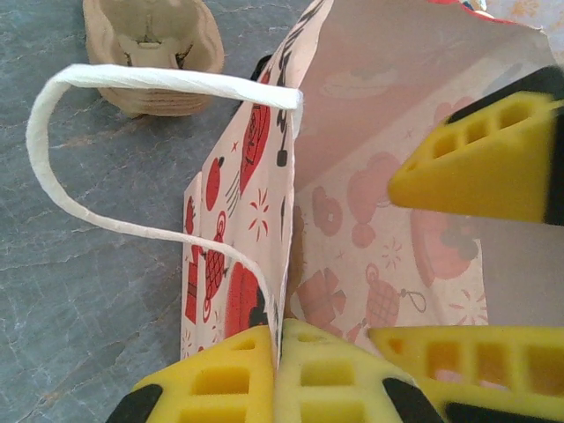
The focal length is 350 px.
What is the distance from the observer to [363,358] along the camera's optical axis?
7.0cm

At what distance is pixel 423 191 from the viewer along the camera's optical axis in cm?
14.2

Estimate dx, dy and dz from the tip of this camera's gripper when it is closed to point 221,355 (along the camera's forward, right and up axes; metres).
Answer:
(-0.021, -0.013, 0.005)

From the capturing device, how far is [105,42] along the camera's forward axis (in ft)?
0.872

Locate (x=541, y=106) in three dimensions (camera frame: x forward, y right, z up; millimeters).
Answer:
(110, 85, 34)

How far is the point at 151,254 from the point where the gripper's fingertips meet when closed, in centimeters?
24.5

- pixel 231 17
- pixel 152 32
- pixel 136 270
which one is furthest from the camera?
pixel 231 17

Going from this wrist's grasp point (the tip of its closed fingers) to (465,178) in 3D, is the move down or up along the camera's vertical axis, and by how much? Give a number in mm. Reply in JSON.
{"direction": "up", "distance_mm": 48}

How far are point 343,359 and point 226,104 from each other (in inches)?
14.52

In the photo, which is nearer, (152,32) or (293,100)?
(293,100)

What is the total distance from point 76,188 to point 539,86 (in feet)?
1.059

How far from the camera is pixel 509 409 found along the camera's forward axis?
7.5 centimetres

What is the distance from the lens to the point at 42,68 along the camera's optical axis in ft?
1.053

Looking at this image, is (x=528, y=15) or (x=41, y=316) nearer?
(x=41, y=316)

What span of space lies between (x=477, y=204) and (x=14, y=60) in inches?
15.28

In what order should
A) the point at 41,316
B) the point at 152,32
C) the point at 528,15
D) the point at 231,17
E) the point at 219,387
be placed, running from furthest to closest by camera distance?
the point at 528,15
the point at 231,17
the point at 152,32
the point at 41,316
the point at 219,387

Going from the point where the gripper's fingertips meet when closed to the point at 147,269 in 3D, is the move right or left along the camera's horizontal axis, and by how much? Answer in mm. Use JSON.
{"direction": "left", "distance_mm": 116}

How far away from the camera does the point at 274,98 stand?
8.1cm

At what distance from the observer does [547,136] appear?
0.110 m

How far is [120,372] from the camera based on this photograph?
272 millimetres

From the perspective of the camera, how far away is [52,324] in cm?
26.3

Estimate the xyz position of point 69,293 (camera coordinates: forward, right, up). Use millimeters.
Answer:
(274, -166, -64)

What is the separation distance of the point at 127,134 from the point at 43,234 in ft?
0.388

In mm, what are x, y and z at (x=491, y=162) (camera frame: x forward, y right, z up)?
(123, 77, 18)

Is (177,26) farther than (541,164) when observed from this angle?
Yes

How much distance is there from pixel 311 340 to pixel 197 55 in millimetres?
301

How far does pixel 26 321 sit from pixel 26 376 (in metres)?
0.039
